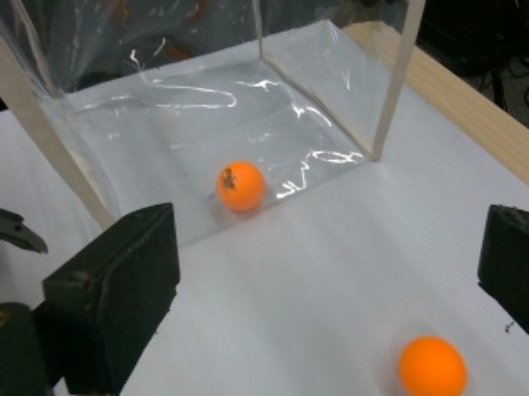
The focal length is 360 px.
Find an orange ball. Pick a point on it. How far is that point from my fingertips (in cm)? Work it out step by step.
Where the fingertips would meet: at (327, 220), depth ≈ 11.2 cm
Orange ball: at (433, 366), depth ≈ 21.2 cm
Forward = object depth - fingertip depth = 21.2 - 11.2 = 10.0 cm
Right of the fingertips ≈ 7.0 cm
Down from the fingertips ≈ 9.2 cm
Straight-line distance = sqrt(forward^2 + right^2 + down^2) = sqrt(10.0^2 + 7.0^2 + 9.2^2) = 15.3 cm
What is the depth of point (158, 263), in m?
0.079
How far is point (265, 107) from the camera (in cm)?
39.1
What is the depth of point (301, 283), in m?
0.278
